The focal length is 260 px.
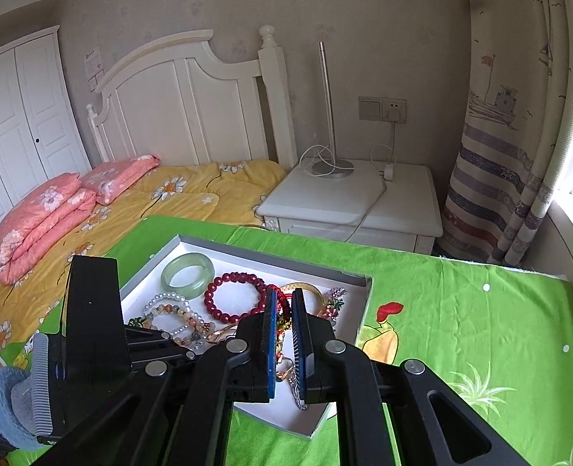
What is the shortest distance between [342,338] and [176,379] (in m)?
0.19

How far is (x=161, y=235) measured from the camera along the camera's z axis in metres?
0.44

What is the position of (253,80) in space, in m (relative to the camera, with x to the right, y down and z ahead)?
(-0.123, -0.593, 0.866)

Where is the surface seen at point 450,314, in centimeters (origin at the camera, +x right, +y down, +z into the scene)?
(18.2, 8.9, 23.0)

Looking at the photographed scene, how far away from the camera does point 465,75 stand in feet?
1.91

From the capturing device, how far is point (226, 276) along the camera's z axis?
1.040 ft

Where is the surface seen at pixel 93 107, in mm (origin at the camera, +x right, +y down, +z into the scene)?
(-1453, -957, 1344)

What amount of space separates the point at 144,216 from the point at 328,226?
71.3 cm

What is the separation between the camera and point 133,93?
1093 millimetres

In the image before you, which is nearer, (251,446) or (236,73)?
(251,446)

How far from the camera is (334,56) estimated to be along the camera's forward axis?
74.1cm

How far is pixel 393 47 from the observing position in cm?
63.9

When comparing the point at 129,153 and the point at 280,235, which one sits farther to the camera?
the point at 129,153

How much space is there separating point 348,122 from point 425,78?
1.140 feet

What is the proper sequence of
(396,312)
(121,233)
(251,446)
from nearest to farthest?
(251,446), (396,312), (121,233)

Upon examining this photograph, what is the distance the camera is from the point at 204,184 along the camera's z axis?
969mm

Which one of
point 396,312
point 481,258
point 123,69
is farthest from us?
point 123,69

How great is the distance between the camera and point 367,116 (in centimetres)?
83.9

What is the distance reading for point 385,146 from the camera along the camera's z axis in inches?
34.46

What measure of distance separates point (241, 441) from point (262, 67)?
1.02m

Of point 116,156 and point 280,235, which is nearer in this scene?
point 280,235

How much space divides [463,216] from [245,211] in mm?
646

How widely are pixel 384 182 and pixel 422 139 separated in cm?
25.9
